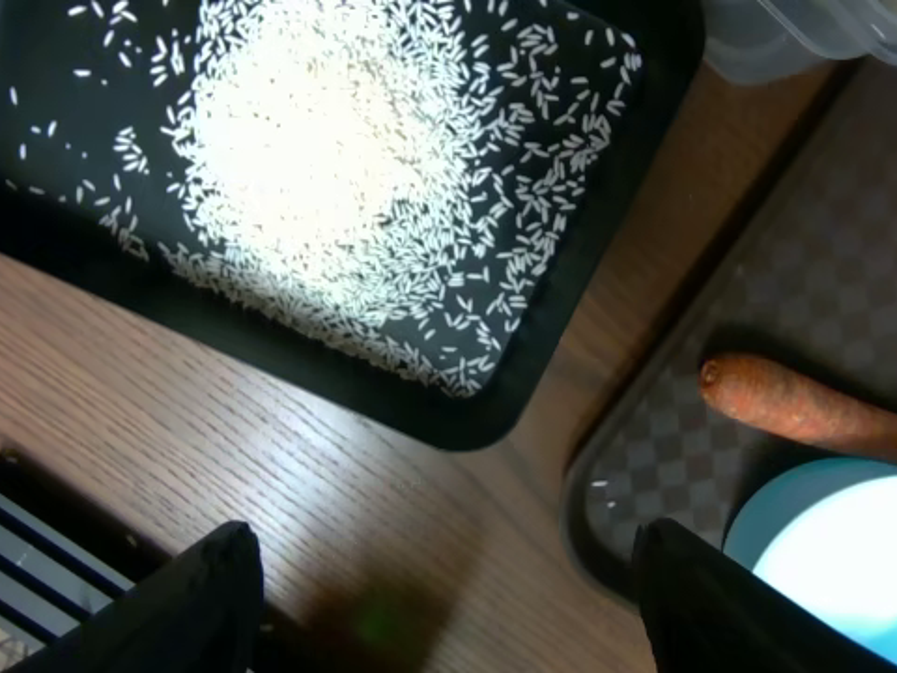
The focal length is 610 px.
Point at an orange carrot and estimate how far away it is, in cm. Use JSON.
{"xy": [752, 389], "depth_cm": 23.8}
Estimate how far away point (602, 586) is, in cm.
27.9
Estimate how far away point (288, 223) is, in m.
0.256
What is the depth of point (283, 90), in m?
0.247
